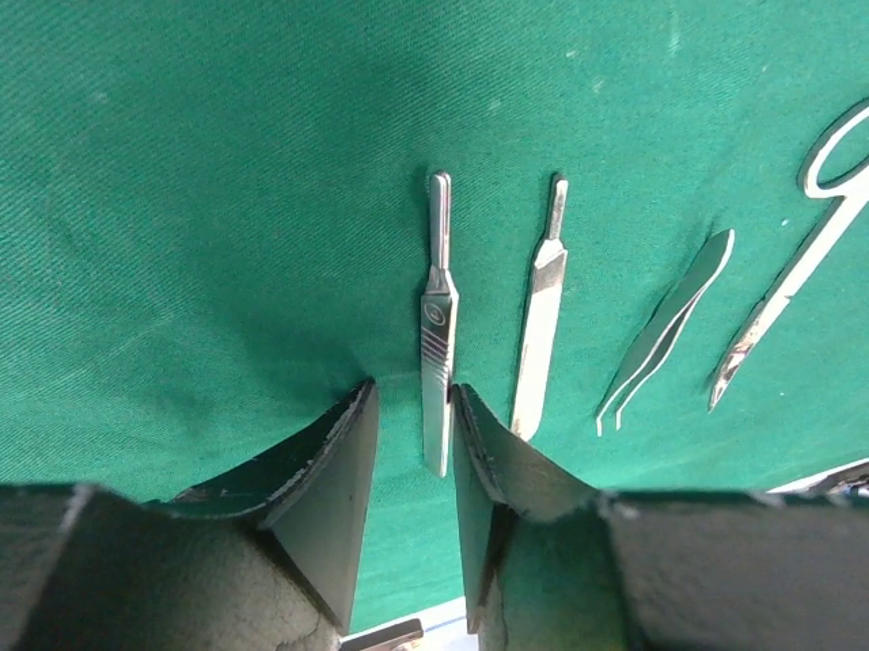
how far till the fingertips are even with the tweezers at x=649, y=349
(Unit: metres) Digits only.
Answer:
0.022
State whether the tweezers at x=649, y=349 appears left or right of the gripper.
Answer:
right
